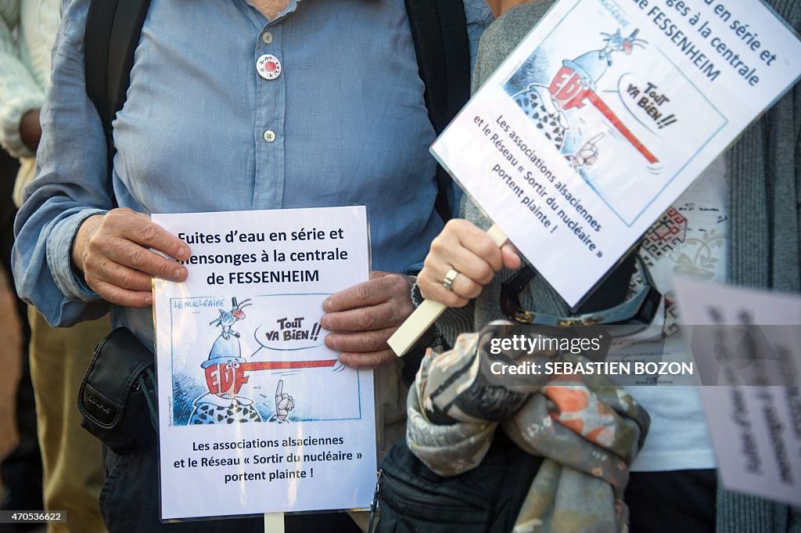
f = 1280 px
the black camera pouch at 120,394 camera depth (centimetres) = 131
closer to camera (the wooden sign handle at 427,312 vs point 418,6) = wooden sign handle at 427,312
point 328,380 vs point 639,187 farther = point 328,380
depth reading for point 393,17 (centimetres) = 139
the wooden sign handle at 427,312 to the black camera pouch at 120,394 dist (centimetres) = 35
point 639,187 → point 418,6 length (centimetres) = 42
